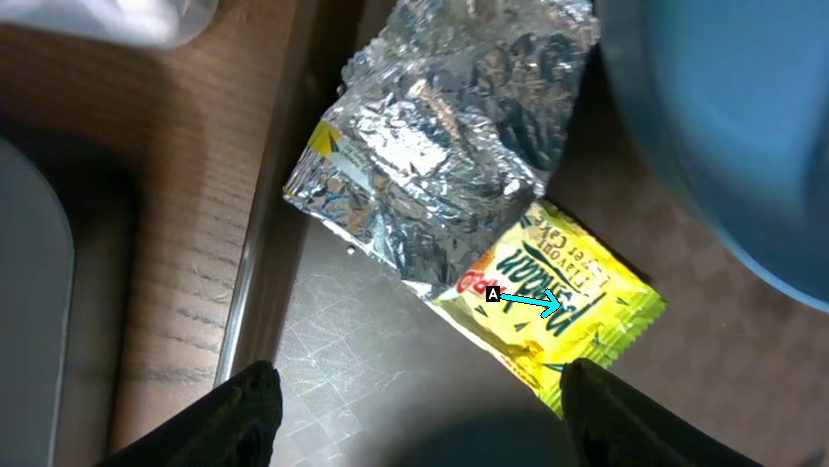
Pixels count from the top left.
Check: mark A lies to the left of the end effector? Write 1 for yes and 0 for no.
0
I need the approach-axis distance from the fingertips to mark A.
Approximately 5.5 centimetres.
